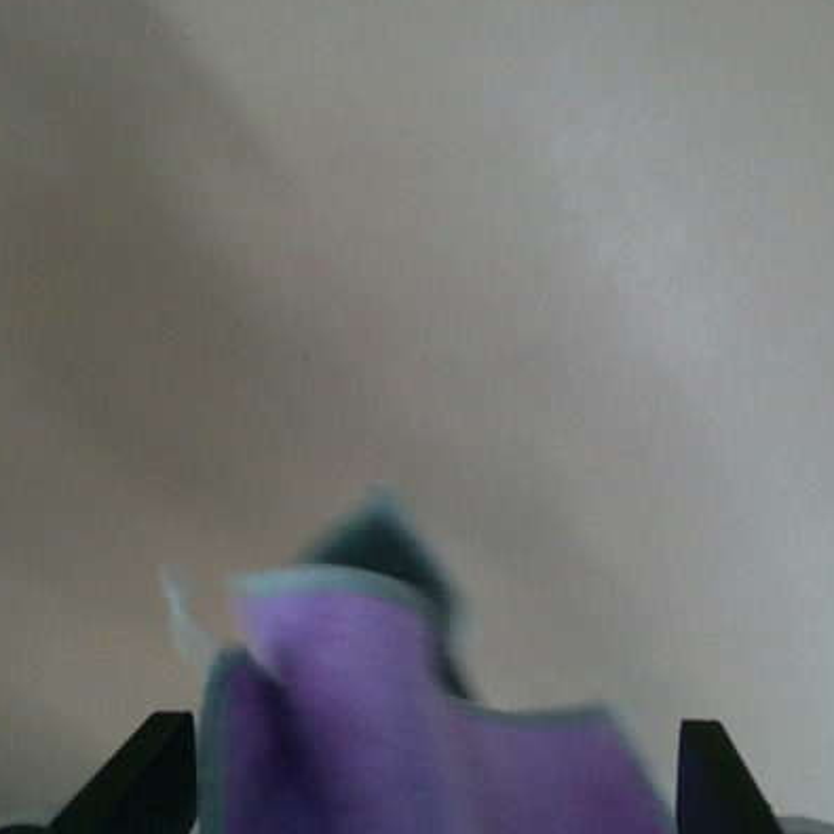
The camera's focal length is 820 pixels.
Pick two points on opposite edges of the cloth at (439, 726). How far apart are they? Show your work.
True size ≈ 8.5 cm
Endpoints: (203, 726), (615, 726)
Size in the image = 615 - 203 = 412 px
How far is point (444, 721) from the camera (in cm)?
15.8
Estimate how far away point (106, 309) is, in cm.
42.6
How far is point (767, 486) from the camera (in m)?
0.580
